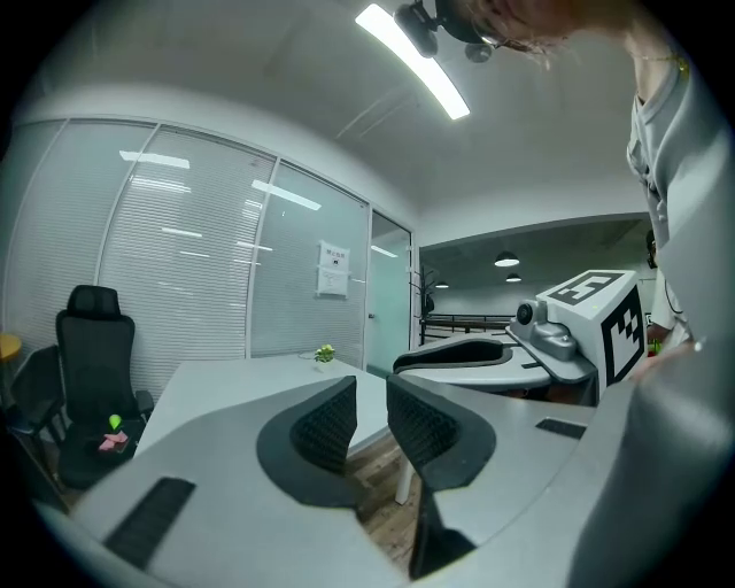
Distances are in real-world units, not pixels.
I'm wondering how far the point at (x=338, y=170) is from the point at (x=402, y=160). -> 1.34 metres
If I'm looking through this camera, how far away is the point at (x=448, y=298)? -> 4.43 metres
The point at (x=306, y=334) or the point at (x=338, y=170), farther from camera? -> the point at (x=338, y=170)
Which lies at the greater depth: the point at (x=402, y=160) or the point at (x=312, y=296)? -> the point at (x=402, y=160)
Depth check: which is nearer the camera, the point at (x=295, y=349) or the point at (x=247, y=346)? -> the point at (x=247, y=346)
Please give distance of the point at (x=448, y=298) from the point at (x=312, y=296). -> 4.01 metres
If I drew a straight line from the point at (x=306, y=334) to the point at (x=295, y=349), how long would it be? -> 0.14 metres
